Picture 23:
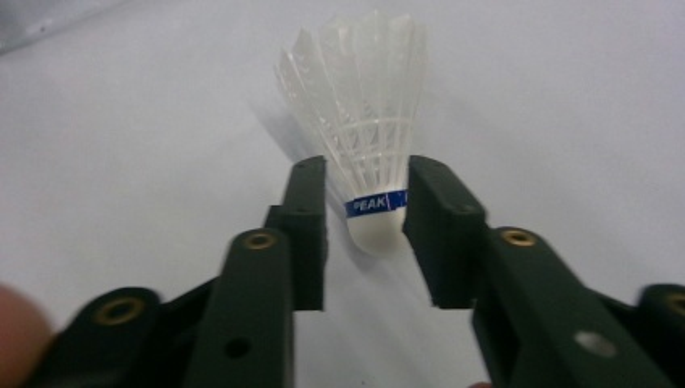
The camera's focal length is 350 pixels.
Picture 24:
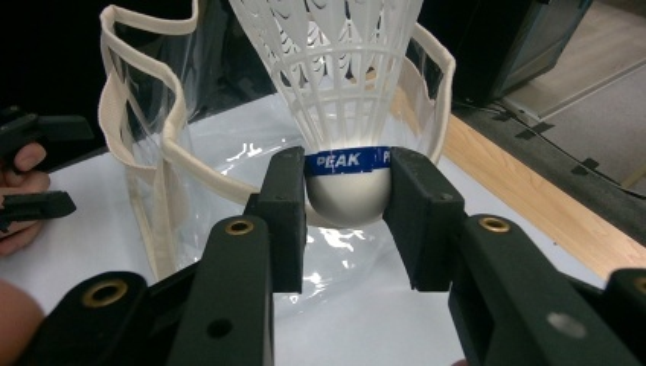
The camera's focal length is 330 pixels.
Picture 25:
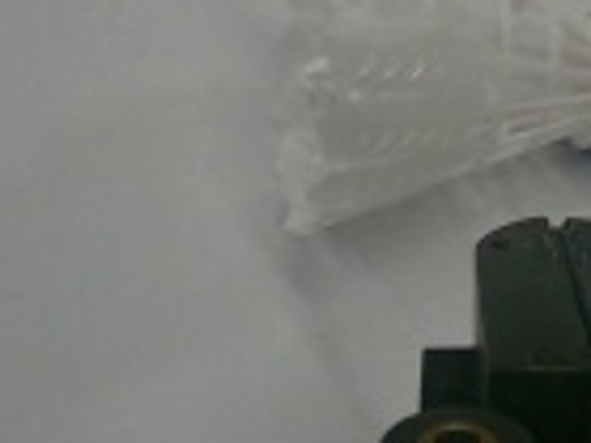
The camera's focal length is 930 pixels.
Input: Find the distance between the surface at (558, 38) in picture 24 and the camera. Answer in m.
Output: 1.651
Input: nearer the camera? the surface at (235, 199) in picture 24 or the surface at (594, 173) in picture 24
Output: surface at (235, 199) in picture 24
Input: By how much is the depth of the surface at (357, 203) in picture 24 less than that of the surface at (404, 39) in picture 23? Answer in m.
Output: 0.045
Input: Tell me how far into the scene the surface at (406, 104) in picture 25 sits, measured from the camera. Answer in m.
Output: 0.157
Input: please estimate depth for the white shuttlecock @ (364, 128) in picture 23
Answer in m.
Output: 0.131
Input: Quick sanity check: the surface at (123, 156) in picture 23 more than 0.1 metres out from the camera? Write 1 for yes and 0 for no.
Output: 1
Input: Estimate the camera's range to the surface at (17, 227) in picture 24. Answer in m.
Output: 0.316
